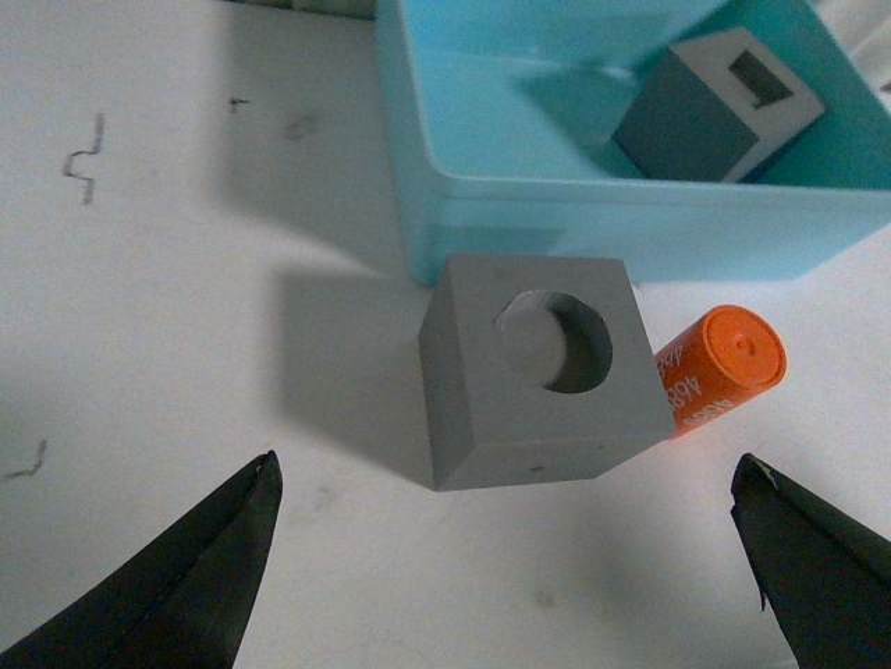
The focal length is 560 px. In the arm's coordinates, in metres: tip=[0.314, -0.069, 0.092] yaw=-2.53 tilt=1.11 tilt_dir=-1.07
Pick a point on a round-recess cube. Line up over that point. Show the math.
Round-recess cube: at (536, 368)
Going straight down, the gripper lands at: (369, 599)
Gap right in the picture: about 0.054 m
Gap up in the picture: about 0.082 m
Picture right, in the arm's axes = (cos(yaw), sin(yaw)) = (cos(-2.53), sin(-2.53)) = (-0.819, -0.574)
Picture up, in the arm's axes = (-sin(yaw), cos(yaw)) = (0.574, -0.819)
Move = gap right * picture right + gap up * picture up = 0.054 * (-0.819, -0.574) + 0.082 * (0.574, -0.819) = (0.003, -0.098) m
Target = tip + move = (0.314, -0.069) + (0.003, -0.098) = (0.317, -0.167) m
Length of the move = sqrt(0.003^2 + (-0.098)^2) = 0.098 m
Already lined up (within 0.02 m)? 0.098 >= 0.02, so no
